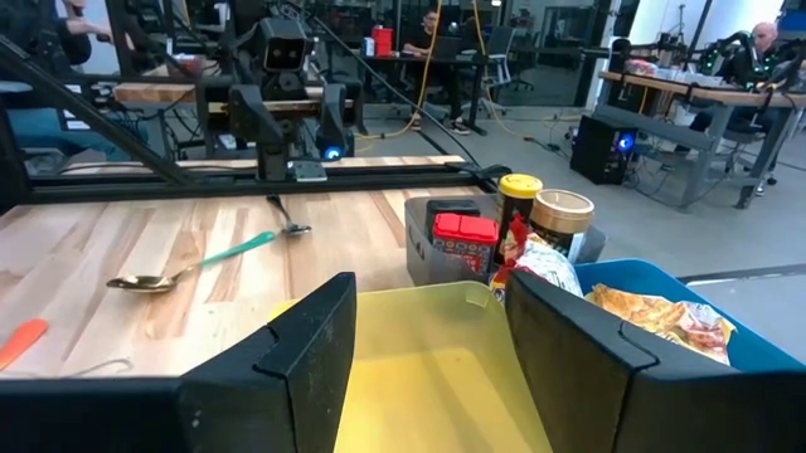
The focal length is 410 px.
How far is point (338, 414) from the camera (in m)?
0.089
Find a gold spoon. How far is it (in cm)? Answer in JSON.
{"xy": [139, 283], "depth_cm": 41.9}
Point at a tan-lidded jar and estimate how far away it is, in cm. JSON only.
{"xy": [561, 219], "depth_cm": 41.0}
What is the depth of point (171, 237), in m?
0.532
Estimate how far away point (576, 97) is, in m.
5.192
